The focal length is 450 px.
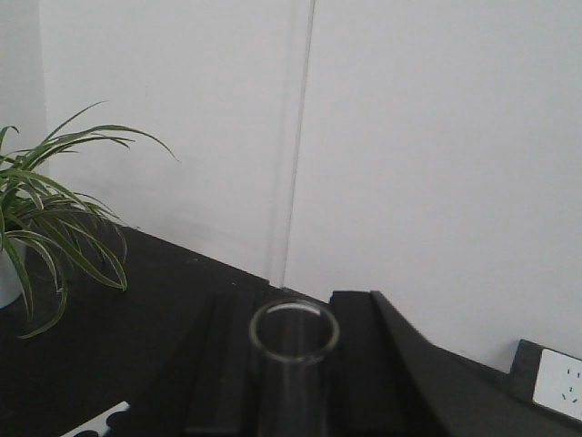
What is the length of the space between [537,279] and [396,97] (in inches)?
13.59

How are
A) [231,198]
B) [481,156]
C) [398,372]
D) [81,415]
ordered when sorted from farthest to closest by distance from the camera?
[231,198] → [481,156] → [81,415] → [398,372]

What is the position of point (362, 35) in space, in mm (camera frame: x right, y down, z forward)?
(116, -268, 717)

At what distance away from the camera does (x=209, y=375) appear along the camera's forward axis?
0.282 feet

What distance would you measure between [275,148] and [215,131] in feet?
0.482

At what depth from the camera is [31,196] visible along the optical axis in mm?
694

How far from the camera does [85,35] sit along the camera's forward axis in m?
1.033

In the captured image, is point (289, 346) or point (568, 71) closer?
point (289, 346)

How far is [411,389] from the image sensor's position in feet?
0.257

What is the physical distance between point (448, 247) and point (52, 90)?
1015mm

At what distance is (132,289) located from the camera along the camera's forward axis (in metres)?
0.841

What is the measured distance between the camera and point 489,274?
0.701m

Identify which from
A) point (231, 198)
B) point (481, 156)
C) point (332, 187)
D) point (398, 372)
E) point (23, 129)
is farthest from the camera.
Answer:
point (23, 129)

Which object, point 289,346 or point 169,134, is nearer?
point 289,346

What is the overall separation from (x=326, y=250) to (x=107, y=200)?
1.986 ft

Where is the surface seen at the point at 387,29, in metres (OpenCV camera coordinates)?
(0.151, -0.270, 0.695)

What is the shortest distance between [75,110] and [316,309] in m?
1.167

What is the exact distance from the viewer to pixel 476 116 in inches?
25.97

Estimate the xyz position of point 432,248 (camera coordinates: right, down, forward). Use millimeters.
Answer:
(234, 73, 738)

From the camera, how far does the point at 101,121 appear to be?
1.074m

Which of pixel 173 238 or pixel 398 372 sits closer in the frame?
pixel 398 372

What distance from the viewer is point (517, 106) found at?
2.068 ft

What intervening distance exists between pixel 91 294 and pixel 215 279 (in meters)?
0.227
